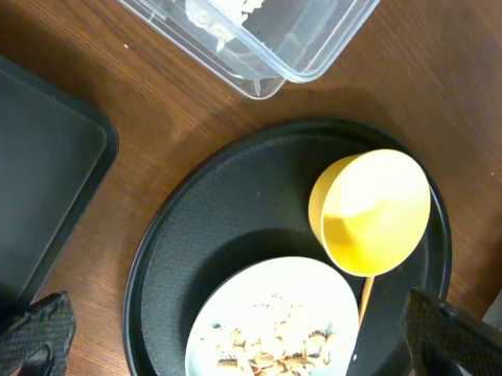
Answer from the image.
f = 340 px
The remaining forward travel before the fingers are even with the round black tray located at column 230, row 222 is 0.20 meters.
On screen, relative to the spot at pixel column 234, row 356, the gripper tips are higher.
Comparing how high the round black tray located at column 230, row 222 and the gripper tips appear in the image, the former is higher.
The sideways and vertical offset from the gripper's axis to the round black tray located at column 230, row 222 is 0.01 meters to the left and 0.10 meters down.
